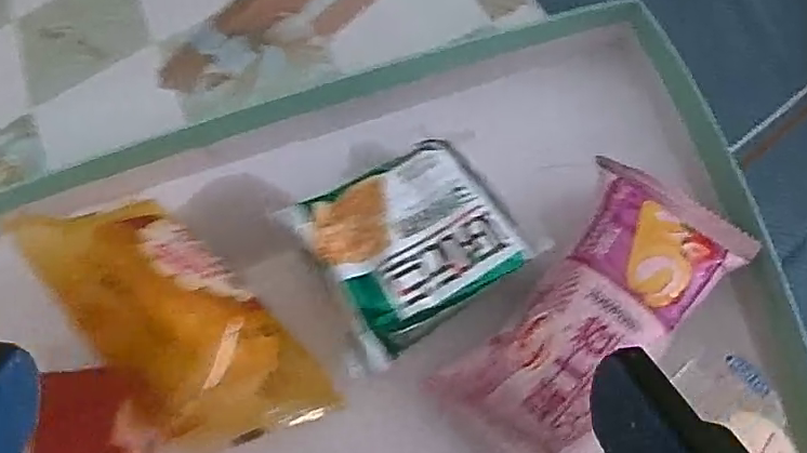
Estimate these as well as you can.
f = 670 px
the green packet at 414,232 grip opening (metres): 0.06
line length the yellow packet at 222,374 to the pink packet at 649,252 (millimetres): 135
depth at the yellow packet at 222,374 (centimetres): 19
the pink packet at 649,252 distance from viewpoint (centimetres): 18
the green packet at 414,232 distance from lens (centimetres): 21
